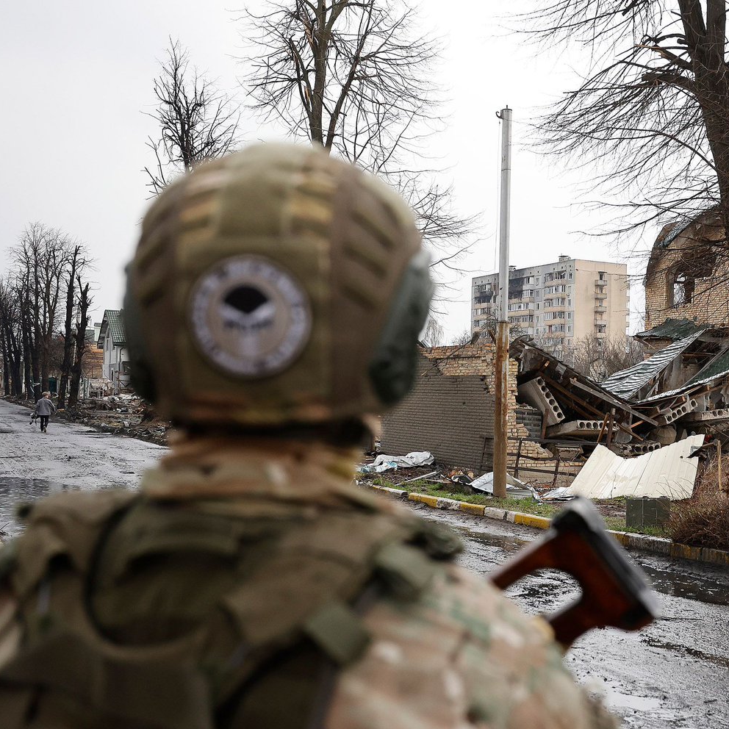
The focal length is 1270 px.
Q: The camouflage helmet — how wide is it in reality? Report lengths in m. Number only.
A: 0.25
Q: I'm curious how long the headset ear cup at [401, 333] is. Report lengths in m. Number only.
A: 0.13
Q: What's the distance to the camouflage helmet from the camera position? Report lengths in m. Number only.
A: 1.03
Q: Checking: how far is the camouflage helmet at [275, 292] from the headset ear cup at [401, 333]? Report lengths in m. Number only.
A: 0.11
